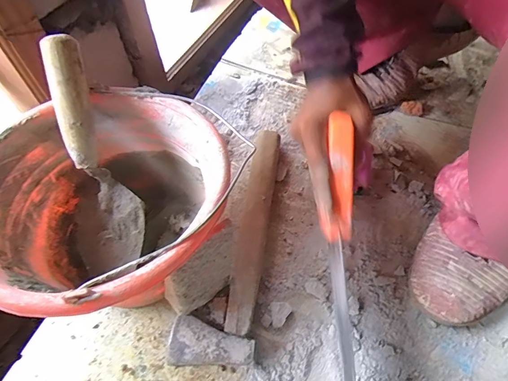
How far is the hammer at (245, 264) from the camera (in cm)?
45.0
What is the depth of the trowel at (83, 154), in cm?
38.5
